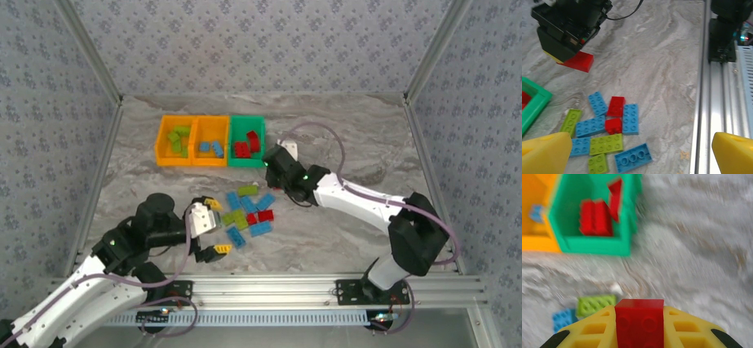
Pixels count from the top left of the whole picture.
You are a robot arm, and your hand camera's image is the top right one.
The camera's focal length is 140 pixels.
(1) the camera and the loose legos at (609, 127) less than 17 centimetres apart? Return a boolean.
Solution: false
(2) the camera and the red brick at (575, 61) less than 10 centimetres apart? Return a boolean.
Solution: false
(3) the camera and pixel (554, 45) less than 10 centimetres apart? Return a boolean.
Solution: false
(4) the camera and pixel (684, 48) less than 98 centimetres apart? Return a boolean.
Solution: true
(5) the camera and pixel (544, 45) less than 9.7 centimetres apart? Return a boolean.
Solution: false
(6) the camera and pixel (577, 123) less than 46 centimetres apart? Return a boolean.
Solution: true
